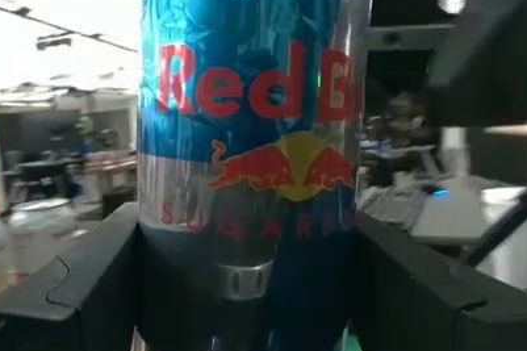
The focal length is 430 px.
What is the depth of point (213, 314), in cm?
7.9
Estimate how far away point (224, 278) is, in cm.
7.8
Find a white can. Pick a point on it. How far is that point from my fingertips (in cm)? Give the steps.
Where the fingertips would meet: pixel (240, 223), depth ≈ 11.0 cm
White can: pixel (44, 222), depth ≈ 42.6 cm
Forward = object depth - fingertip depth = 42.6 - 11.0 = 31.6 cm
Right of the fingertips ≈ -16.7 cm
Down from the fingertips ≈ 5.5 cm
Distance = √(forward² + right² + down²) = √(31.6² + (-16.7)² + 5.5²) = 36.2 cm
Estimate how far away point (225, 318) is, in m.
0.079
